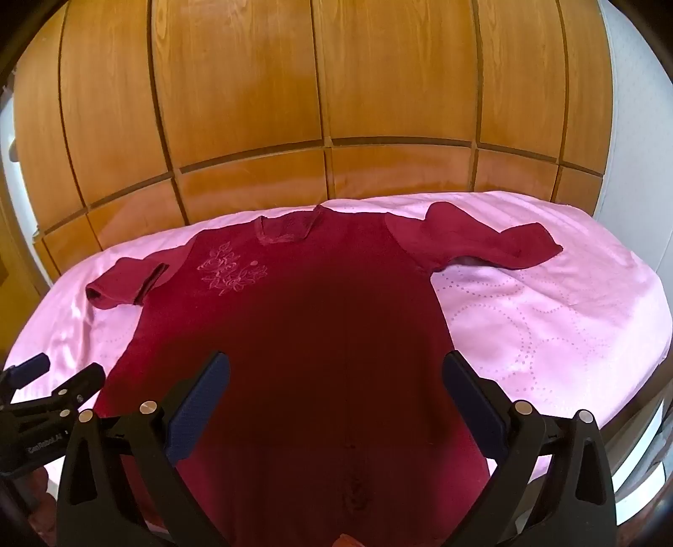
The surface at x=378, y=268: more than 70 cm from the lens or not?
No.
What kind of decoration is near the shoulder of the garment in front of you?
A floral design in a lighter pink
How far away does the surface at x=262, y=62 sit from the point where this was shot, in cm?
36.4 cm.
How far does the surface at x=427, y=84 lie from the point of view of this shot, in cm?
40.4 cm.
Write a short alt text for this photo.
A dark red short-sleeved garment is spread out on a bed in front of a wood-panelled surface, with open black grippers in view.
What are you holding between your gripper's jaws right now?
Nothing, the jaws are open
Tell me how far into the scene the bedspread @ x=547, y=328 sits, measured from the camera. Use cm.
23.4 cm.
